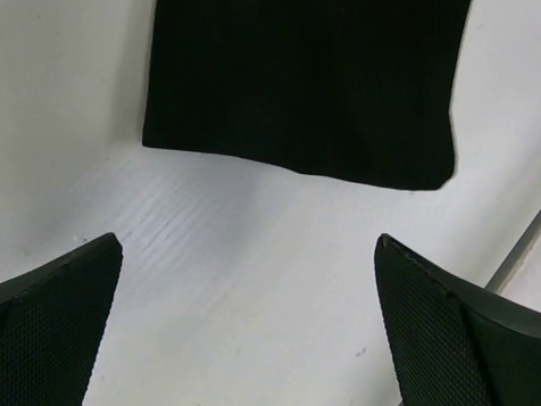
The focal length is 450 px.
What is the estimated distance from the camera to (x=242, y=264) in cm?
23.9

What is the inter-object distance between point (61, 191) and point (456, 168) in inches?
10.01

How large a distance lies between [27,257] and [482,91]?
29.7 cm

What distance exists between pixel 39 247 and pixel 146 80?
82 mm

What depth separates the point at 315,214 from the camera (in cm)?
25.7

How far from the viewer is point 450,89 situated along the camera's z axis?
281mm

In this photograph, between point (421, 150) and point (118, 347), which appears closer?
point (118, 347)

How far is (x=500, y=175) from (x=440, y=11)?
0.521 ft

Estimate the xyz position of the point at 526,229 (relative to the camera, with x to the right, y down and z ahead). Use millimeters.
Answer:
(229, 23, 401)

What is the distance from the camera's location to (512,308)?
0.09 metres

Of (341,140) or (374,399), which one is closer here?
(341,140)

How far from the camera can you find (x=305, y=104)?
21.8 centimetres

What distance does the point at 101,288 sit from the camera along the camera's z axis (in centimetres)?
13.1

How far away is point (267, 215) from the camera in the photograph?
9.39 inches

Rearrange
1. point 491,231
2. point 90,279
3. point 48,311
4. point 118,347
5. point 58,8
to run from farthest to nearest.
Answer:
point 491,231, point 118,347, point 58,8, point 90,279, point 48,311

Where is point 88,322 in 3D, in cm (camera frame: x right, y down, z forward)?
(-5.0, 3.3, 12.1)

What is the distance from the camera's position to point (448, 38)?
0.26 meters

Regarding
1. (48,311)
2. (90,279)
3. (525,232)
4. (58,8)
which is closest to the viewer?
(48,311)

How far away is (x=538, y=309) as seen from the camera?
1.445 ft

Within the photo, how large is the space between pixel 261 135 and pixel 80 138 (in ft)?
0.27

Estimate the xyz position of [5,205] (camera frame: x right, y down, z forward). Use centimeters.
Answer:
(-10.3, 0.1, 17.0)

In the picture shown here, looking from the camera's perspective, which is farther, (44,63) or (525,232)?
(525,232)

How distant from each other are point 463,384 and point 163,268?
0.16 m
